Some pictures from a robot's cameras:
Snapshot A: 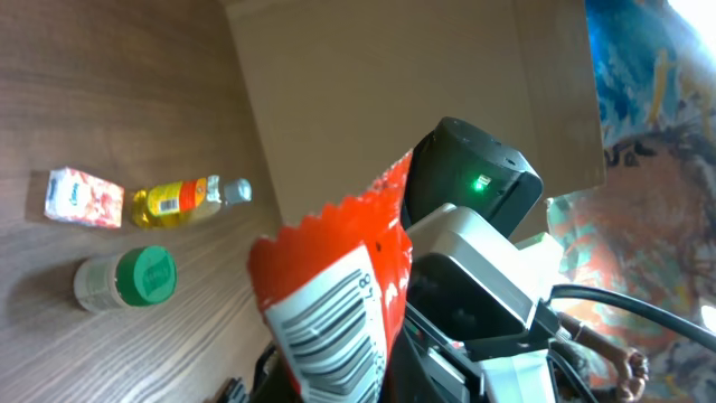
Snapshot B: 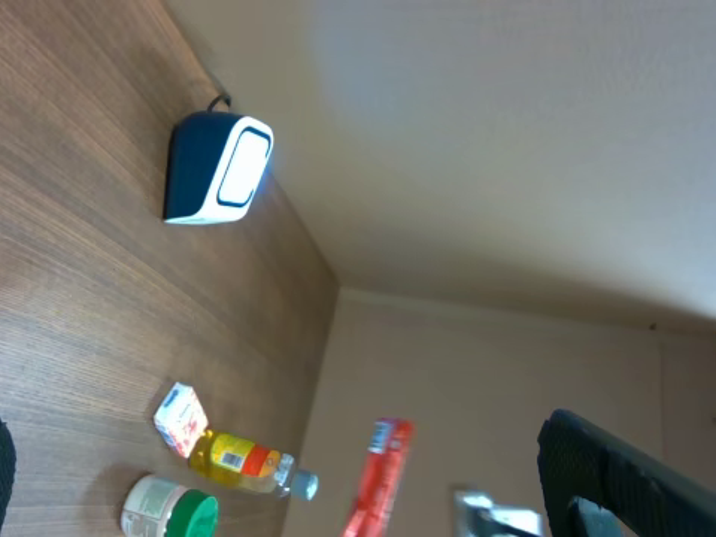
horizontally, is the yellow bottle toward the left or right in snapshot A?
left
